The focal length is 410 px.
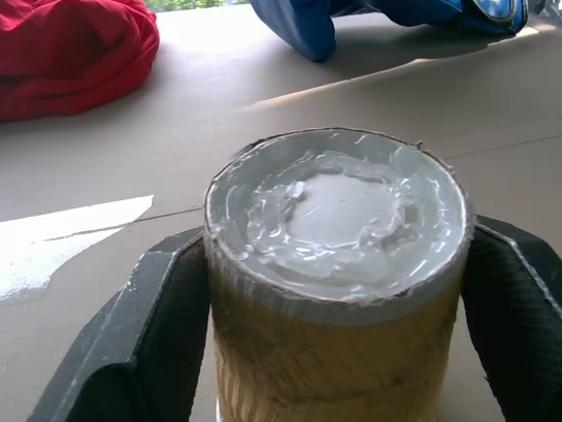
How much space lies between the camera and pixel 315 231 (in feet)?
0.254

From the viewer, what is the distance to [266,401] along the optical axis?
81 millimetres

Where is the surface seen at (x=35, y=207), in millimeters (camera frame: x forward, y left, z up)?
(231, 137, 2)

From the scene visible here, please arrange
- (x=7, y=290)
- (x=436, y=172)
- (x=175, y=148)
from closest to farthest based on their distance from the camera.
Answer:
(x=436, y=172)
(x=7, y=290)
(x=175, y=148)

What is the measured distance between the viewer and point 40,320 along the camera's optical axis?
0.168 metres

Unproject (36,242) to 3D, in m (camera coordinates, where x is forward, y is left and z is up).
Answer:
(0.207, 0.122, -0.016)

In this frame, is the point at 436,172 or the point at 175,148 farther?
the point at 175,148

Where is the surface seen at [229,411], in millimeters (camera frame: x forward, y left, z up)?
(95, 12, -47)

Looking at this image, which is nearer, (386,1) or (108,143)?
(108,143)

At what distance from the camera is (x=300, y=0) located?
333 millimetres

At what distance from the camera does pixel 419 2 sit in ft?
1.169

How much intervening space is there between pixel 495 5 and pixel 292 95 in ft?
0.772

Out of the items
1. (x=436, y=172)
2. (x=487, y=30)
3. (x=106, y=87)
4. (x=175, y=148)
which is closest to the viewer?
(x=436, y=172)

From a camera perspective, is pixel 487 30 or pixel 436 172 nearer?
pixel 436 172

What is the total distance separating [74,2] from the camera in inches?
11.62

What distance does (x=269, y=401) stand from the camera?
0.080m

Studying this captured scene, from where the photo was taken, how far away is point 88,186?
0.247 m

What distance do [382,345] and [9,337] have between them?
0.512ft

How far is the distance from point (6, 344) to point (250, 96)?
0.829ft

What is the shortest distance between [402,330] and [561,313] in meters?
0.024

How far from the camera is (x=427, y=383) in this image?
0.083 m

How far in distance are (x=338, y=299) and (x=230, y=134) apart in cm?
24.4
